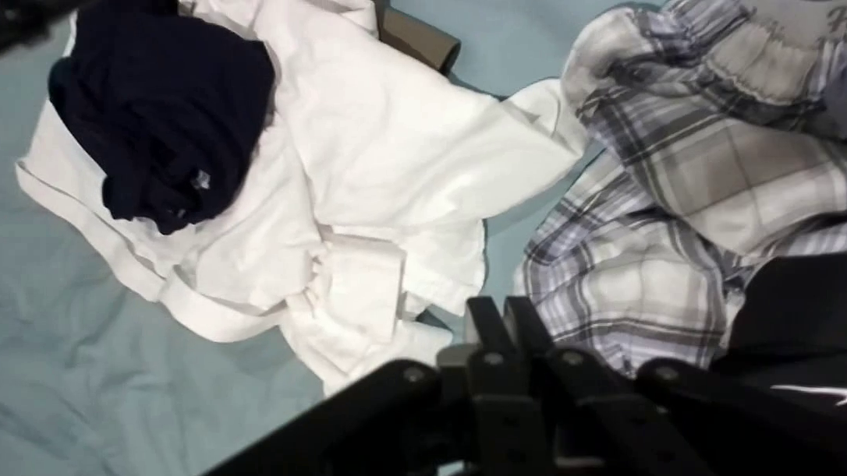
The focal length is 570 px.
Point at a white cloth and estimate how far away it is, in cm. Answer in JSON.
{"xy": [397, 156], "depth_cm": 47.9}
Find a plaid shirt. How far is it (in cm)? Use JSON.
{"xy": [729, 184], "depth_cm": 38.4}
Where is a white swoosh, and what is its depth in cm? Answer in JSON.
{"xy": [844, 392], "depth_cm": 38.8}
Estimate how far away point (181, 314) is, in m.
0.545
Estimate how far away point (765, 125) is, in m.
0.390
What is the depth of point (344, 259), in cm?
51.8
